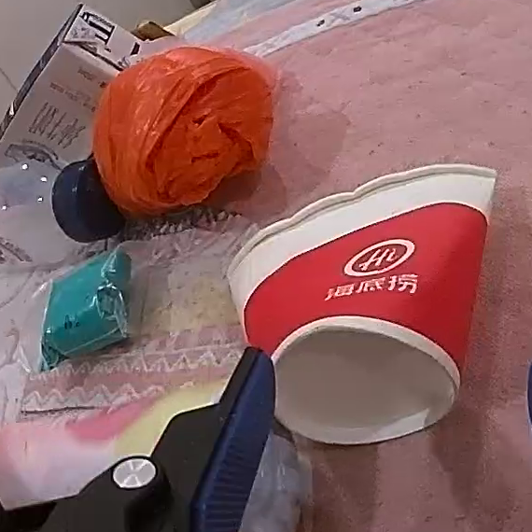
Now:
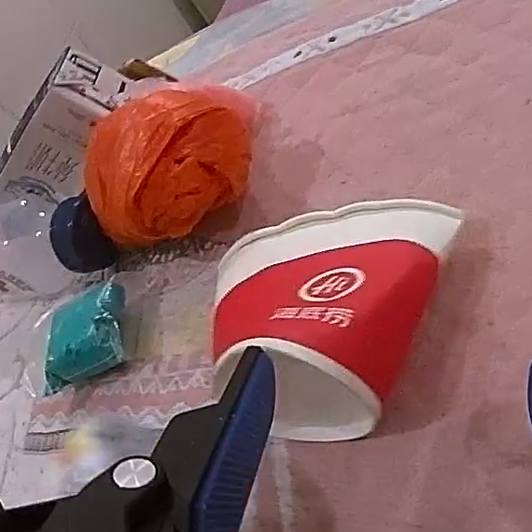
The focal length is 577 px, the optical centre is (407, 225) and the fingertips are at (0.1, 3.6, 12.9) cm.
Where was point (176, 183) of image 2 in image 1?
[194, 144]
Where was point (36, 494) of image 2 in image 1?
[31, 480]
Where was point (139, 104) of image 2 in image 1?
[157, 60]
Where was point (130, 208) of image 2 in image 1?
[142, 171]
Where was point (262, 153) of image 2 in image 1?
[283, 122]
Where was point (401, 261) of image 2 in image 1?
[452, 229]
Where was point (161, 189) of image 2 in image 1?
[179, 149]
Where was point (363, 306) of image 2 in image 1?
[410, 275]
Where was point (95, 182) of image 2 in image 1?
[104, 144]
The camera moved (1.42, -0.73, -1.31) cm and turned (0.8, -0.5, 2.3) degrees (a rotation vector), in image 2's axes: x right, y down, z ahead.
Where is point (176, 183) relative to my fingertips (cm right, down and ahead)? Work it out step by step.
Same point in image 1: (194, 144)
Lens distortion: too large to triangulate
Estimated depth ≈ 21.4 cm
Right of the camera ≈ -9.1 cm
Down from the camera ≈ -1.6 cm
From the fingertips = (right, down, depth) − fingertips = (-9.1, -1.6, 21.4) − (0.1, 3.6, 12.9) = (-9.2, -5.2, 8.5) cm
Would the fingertips close on that exact spot? no
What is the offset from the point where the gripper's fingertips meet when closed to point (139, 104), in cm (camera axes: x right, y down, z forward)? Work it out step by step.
Same point in image 1: (157, 60)
Lens distortion: too large to triangulate
Estimated depth ≈ 21.5 cm
Right of the camera ≈ -11.0 cm
Down from the camera ≈ -5.0 cm
From the fingertips = (right, down, depth) − fingertips = (-11.0, -5.0, 21.5) − (0.1, 3.6, 12.9) = (-11.1, -8.6, 8.6) cm
Would the fingertips close on that exact spot? no
